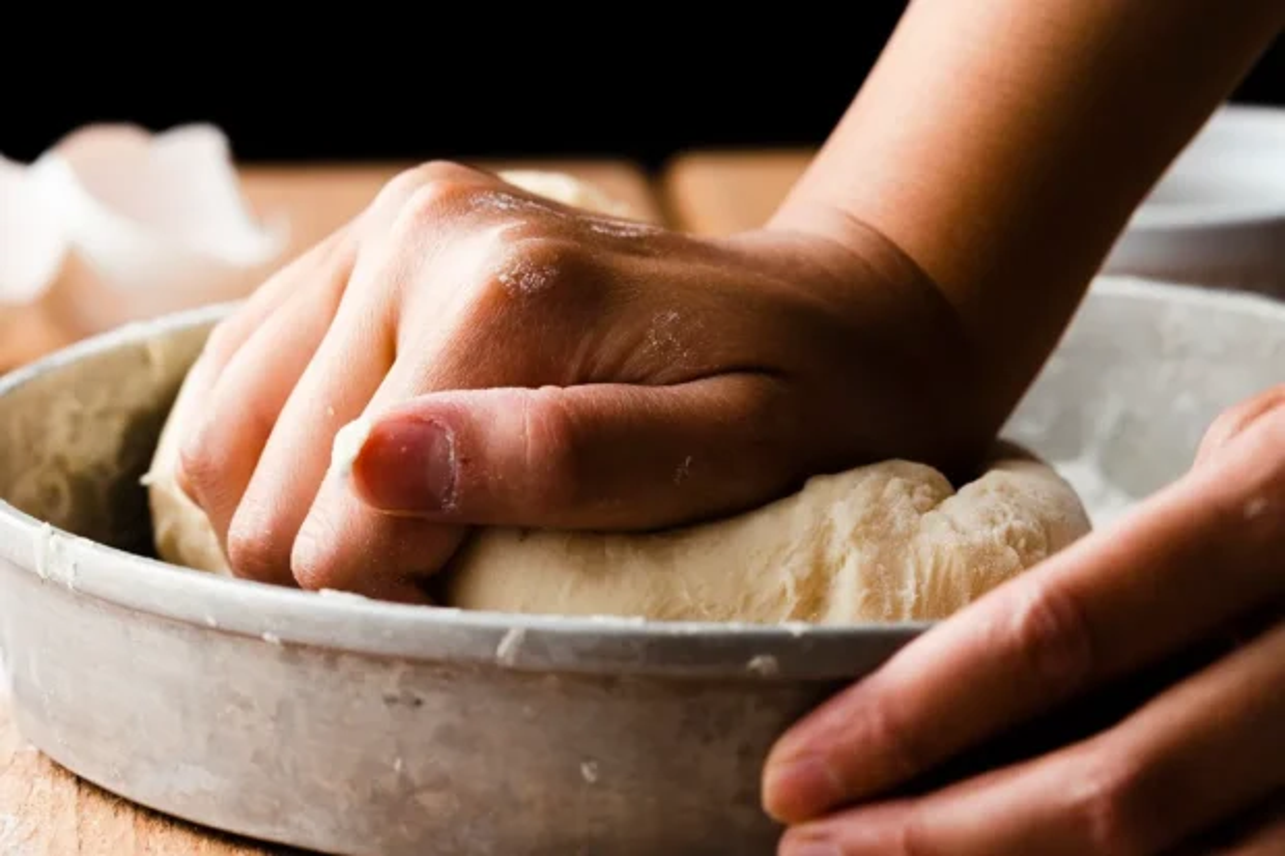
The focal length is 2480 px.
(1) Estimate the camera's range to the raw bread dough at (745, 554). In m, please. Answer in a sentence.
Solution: The camera's distance to the raw bread dough at (745, 554) comes out to 0.482 m.
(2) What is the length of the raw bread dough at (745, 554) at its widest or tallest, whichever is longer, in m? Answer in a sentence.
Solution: The actual length of the raw bread dough at (745, 554) is close to 0.180 m.
